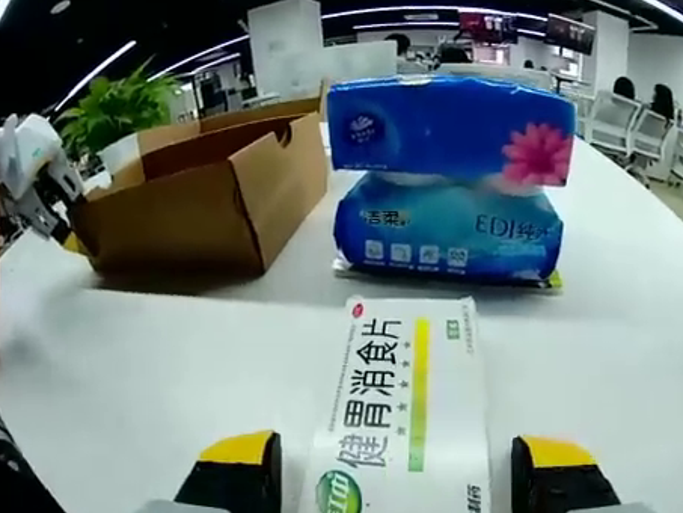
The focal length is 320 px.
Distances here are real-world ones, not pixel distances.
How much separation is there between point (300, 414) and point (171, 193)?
7.14 inches

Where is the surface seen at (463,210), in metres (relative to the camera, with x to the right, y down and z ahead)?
(0.069, -0.028, 0.173)

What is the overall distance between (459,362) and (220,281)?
0.190 m

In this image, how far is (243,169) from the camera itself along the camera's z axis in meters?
0.200

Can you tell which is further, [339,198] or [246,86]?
[246,86]

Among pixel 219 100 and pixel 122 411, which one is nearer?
pixel 122 411

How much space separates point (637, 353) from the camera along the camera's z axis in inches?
4.60

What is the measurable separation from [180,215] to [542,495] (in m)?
0.263

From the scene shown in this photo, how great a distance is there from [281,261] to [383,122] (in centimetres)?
13.4

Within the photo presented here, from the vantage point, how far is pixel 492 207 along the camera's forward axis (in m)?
0.165

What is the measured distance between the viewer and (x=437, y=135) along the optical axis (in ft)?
0.497

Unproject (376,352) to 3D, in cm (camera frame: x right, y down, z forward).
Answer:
(1.4, 4.0, 12.7)

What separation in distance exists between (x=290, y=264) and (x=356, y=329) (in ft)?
0.376

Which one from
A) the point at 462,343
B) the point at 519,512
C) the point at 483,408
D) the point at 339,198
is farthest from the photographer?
the point at 339,198

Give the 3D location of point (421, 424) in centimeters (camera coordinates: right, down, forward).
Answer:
(2.7, 5.8, 9.6)

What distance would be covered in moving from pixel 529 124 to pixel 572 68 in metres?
3.640

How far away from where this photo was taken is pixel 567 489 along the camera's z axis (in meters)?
0.050

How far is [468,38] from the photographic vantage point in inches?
98.79

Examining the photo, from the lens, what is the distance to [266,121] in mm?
325

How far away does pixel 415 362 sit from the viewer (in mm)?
119

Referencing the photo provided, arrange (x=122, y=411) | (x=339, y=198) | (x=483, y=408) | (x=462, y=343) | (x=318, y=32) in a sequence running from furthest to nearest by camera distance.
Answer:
(x=318, y=32), (x=339, y=198), (x=122, y=411), (x=462, y=343), (x=483, y=408)

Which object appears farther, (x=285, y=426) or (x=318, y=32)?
(x=318, y=32)

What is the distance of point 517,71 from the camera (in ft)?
2.684
